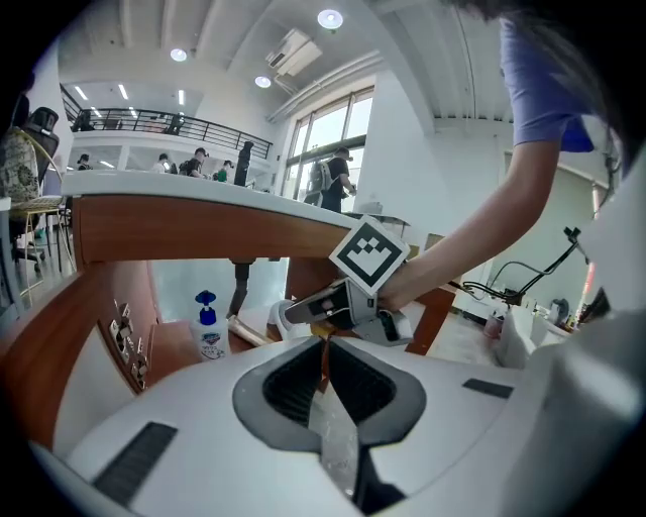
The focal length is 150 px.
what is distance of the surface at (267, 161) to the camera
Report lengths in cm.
Roughly 493.7 centimetres.
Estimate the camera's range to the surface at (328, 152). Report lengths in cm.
Its depth is about 351.9 centimetres.
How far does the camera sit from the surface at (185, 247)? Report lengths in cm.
Close to 14.4 centimetres.
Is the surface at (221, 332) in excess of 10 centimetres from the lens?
Yes.
